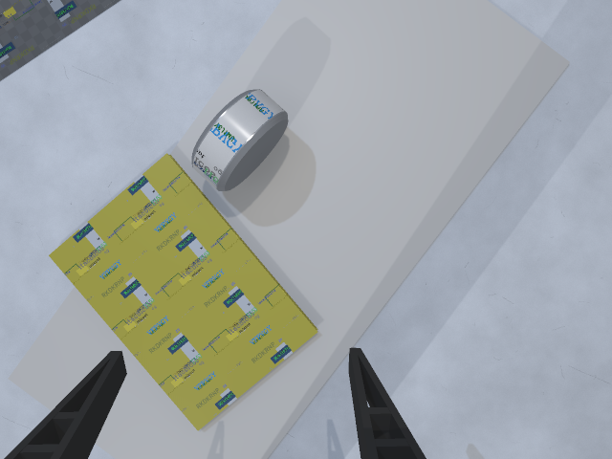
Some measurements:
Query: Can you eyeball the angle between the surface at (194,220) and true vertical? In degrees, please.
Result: 90°
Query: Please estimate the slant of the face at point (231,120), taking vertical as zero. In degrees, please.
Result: 81°
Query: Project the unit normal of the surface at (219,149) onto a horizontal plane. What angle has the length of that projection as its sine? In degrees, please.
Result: 21°
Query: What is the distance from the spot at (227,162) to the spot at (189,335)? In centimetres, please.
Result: 17 centimetres
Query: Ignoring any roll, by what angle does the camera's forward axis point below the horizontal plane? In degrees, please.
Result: 87°
